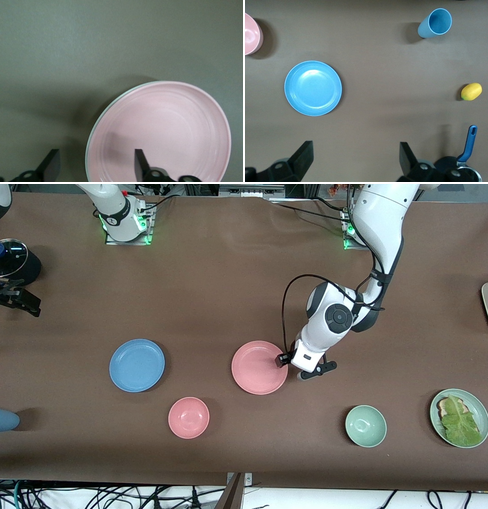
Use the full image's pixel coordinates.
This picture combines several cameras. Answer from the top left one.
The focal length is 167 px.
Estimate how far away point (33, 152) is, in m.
0.21
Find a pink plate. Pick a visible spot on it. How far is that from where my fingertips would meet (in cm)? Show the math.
Where the fingertips would meet: at (96, 155), depth ≈ 16.4 cm
Pink plate: at (161, 134), depth ≈ 23.4 cm
Forward = object depth - fingertip depth = 23.4 - 16.4 = 7.0 cm
Right of the fingertips ≈ 8.7 cm
Down from the fingertips ≈ -0.4 cm
Total distance = sqrt(forward^2 + right^2 + down^2) = sqrt(7.0^2 + 8.7^2 + (-0.4)^2) = 11.2 cm
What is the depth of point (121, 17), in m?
0.21
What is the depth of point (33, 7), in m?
0.19
